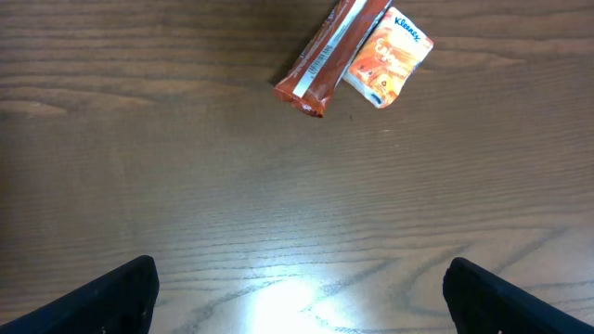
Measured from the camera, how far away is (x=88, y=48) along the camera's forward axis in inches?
10.33

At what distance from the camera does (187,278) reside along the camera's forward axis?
27.7 cm

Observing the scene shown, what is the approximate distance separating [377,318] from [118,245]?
256 millimetres

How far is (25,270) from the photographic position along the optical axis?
0.853ft

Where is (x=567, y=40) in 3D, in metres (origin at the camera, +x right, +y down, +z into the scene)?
(0.286, -0.136, 0.319)

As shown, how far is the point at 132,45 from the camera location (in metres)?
0.267

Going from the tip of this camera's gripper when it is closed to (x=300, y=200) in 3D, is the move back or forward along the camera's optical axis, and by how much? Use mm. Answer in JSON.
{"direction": "forward", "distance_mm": 193}

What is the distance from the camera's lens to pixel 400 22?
0.854 ft

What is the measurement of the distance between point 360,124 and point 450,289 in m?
0.216

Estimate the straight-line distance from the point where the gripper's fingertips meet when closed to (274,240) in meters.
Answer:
0.195

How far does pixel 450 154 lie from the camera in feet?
1.002

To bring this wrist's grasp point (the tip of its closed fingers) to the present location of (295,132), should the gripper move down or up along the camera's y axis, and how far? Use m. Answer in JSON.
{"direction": "up", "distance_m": 0.067}

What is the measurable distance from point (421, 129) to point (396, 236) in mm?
110

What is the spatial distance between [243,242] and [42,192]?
0.592 ft

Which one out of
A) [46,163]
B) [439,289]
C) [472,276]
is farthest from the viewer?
[439,289]

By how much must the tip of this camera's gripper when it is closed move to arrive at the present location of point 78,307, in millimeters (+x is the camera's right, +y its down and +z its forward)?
(-47, -3, -30)

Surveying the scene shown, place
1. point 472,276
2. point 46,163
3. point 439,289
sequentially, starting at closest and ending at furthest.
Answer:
point 472,276 → point 46,163 → point 439,289

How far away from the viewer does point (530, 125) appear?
1.035 ft

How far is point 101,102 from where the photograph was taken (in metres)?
0.265

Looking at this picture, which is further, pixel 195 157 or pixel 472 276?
pixel 195 157

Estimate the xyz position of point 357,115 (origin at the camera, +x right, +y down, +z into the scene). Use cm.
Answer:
(5.7, -5.1, 29.3)

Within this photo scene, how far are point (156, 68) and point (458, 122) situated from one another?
29.7cm

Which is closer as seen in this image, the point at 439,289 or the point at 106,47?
the point at 106,47

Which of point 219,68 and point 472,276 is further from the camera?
point 219,68

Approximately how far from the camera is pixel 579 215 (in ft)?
1.063

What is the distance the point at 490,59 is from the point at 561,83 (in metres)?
0.087

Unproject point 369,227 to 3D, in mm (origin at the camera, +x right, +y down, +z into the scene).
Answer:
(69, 59, 297)
